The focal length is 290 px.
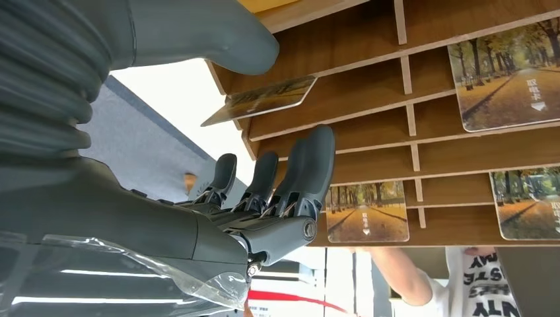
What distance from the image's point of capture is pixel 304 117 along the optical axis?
0.564 feet

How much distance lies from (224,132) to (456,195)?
253mm

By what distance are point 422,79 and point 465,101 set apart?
0.081 feet

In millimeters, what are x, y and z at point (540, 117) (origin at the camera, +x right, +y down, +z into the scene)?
(108, -18, 116)

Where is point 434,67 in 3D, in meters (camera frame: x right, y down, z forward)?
(0.080, -0.049, 0.146)

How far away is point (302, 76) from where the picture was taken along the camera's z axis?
0.497 feet

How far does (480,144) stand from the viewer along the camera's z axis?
0.161m

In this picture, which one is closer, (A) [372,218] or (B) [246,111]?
(B) [246,111]

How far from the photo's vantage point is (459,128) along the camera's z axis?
149mm

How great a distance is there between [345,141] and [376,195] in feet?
0.157

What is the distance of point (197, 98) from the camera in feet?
0.968

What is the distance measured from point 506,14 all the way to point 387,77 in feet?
0.179

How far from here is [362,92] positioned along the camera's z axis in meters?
0.160

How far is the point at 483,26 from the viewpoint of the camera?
0.393 ft

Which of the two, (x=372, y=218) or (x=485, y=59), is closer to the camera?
(x=485, y=59)

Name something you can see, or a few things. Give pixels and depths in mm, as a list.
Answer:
- tilted room key card [261,101]: 141 mm

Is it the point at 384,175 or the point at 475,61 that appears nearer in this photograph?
the point at 475,61

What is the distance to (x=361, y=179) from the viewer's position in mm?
182
